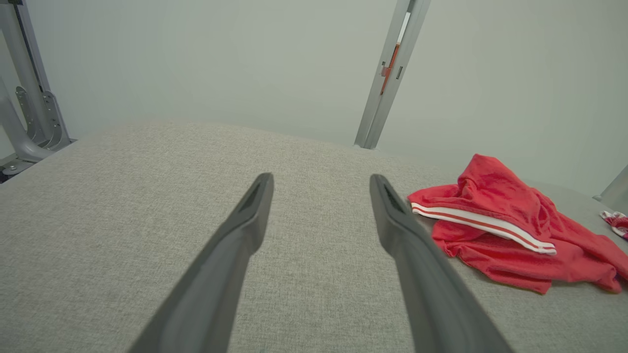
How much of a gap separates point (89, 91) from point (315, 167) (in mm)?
818

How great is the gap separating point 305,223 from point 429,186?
22.8cm

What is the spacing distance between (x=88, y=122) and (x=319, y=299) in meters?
0.977

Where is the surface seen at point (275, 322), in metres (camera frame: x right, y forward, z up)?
(-0.028, 0.176, -0.115)

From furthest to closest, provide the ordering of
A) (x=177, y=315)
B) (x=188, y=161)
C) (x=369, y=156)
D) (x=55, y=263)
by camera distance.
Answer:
(x=369, y=156) > (x=188, y=161) > (x=55, y=263) > (x=177, y=315)

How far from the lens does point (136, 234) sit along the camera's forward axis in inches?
8.36

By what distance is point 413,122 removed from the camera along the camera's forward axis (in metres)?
0.752

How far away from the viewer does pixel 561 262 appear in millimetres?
239

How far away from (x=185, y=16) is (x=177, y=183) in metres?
0.560

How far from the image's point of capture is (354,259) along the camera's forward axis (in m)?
0.232

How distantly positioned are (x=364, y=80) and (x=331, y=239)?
566mm

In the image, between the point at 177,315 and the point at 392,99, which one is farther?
the point at 392,99

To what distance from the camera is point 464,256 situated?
0.809 ft

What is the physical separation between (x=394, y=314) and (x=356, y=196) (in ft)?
0.481

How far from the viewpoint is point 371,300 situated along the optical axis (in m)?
0.202

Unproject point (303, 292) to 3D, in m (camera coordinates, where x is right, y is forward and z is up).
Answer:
(-0.007, 0.198, -0.103)

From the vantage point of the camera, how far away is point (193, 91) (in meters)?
0.712

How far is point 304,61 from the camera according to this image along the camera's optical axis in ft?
2.182

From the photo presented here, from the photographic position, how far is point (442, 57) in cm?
65.0

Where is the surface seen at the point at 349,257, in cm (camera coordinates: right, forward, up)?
(3.6, 23.3, -8.7)

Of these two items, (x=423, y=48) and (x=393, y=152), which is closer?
(x=423, y=48)

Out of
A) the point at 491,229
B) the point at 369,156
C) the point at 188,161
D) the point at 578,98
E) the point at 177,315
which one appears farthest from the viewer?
the point at 578,98

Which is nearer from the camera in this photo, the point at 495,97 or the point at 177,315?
the point at 177,315
